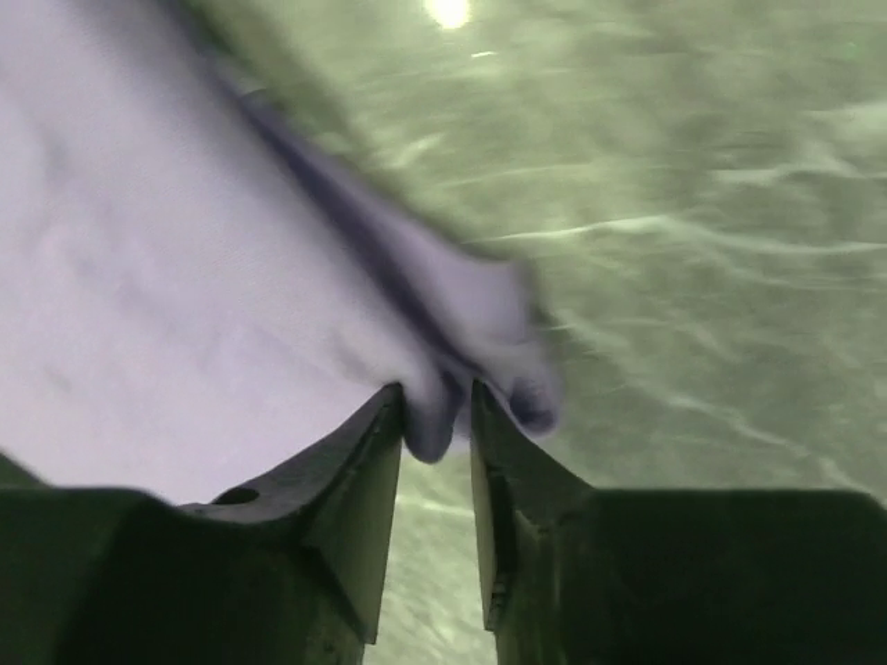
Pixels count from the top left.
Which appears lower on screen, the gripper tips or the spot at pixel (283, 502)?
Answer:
The spot at pixel (283, 502)
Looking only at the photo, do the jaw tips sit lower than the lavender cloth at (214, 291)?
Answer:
Yes
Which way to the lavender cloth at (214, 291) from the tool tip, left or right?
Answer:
Left
